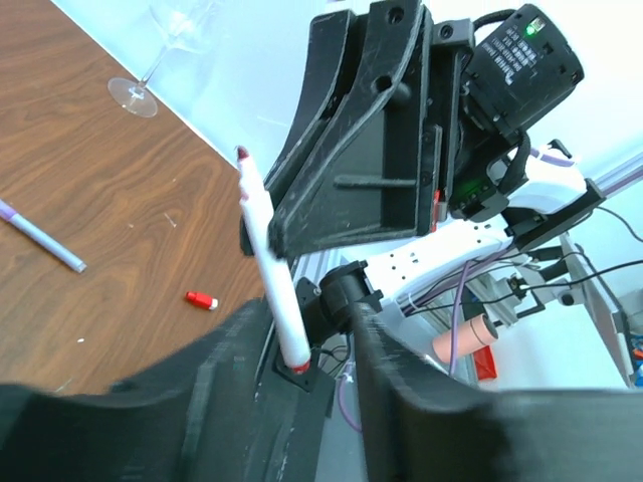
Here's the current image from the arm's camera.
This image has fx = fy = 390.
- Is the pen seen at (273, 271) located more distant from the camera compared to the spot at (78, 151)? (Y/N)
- N
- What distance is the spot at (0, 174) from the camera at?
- 40.4 centimeters from the camera.
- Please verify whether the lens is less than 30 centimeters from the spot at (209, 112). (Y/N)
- N
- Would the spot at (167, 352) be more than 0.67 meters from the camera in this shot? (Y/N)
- N
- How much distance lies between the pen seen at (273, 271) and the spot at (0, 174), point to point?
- Estimated: 43.4 centimeters.
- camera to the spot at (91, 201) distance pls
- Estimated at 46.7 centimeters.
